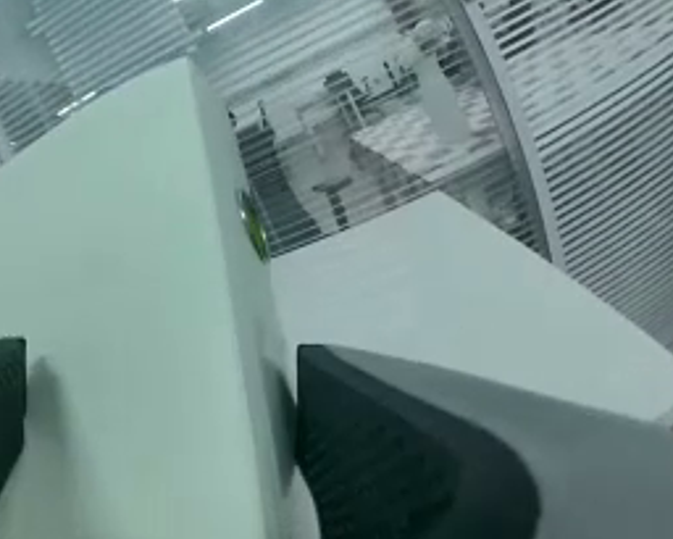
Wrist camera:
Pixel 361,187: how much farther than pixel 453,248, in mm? 216
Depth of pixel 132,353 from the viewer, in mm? 81
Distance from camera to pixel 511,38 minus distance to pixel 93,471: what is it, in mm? 641
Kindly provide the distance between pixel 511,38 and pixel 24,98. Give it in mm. 1032
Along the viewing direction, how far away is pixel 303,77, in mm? 708
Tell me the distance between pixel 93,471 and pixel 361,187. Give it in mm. 770
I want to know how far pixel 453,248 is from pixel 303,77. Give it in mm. 405
